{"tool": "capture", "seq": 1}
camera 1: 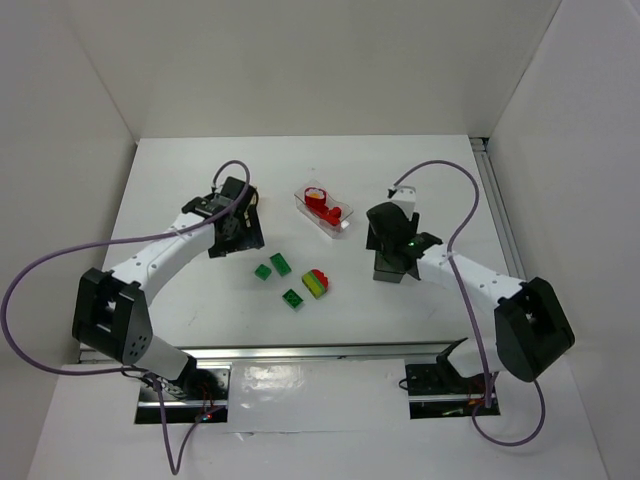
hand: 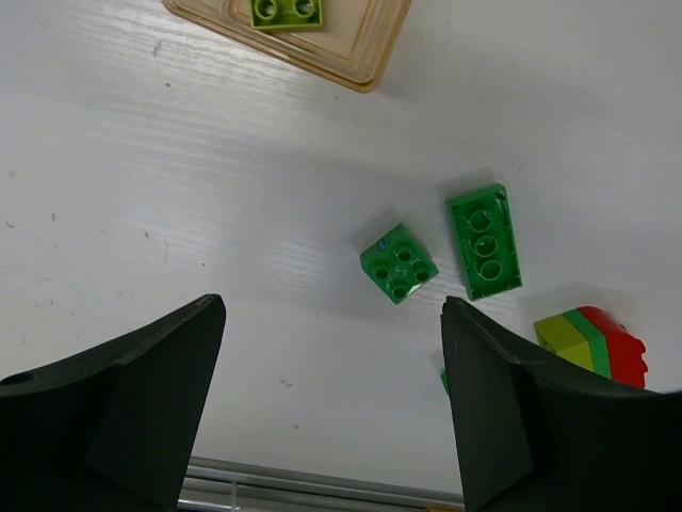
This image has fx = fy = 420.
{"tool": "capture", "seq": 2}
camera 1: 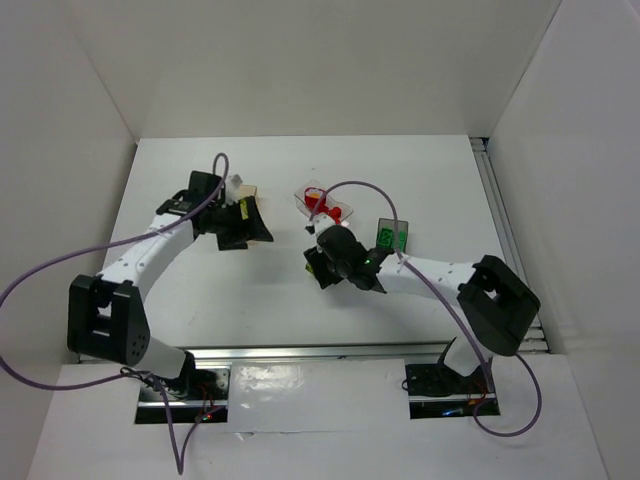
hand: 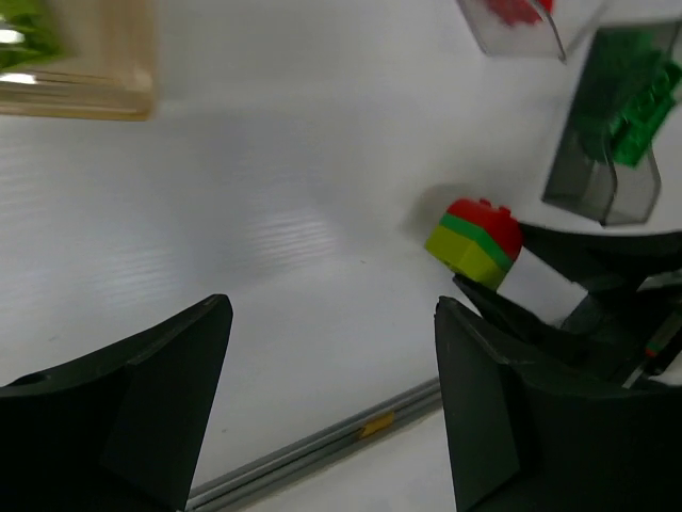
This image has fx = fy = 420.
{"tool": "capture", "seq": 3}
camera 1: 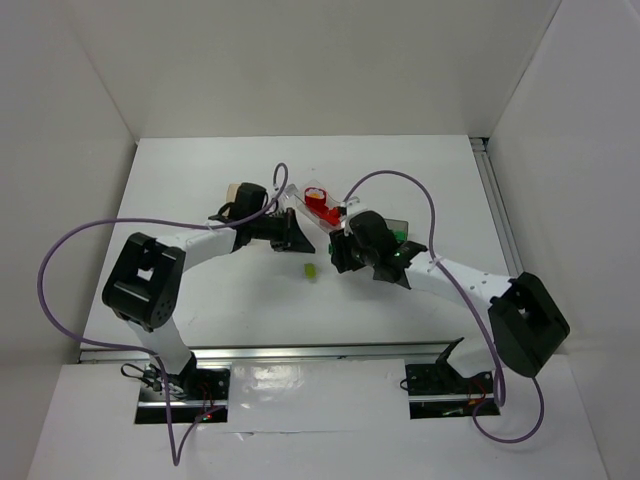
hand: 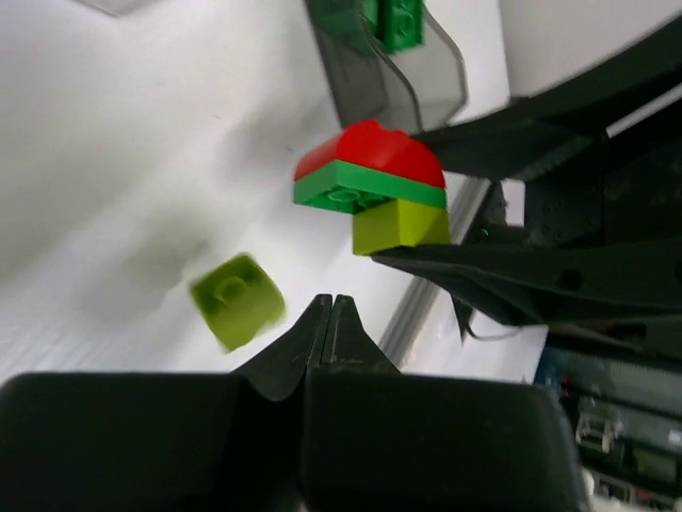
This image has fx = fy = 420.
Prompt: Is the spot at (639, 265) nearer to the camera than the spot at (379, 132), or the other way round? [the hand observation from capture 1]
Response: The spot at (379, 132), it seems.

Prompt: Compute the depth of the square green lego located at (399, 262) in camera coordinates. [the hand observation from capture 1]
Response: It's roughly 23.2 centimeters from the lens.

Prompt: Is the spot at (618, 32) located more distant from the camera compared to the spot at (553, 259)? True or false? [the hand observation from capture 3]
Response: True

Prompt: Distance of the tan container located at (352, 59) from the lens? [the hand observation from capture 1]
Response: 20.6 centimeters.

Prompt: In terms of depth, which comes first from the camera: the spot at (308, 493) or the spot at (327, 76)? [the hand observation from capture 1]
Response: The closer one is the spot at (327, 76).

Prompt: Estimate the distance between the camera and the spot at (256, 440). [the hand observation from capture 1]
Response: That's 30.8 centimeters.

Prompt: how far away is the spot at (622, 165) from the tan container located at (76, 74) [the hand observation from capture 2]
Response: About 44.3 centimeters.

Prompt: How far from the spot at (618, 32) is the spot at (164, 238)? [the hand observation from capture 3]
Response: It comes to 62.7 centimeters.

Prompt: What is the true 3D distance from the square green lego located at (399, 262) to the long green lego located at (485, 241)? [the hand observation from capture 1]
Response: They're about 5.2 centimeters apart.

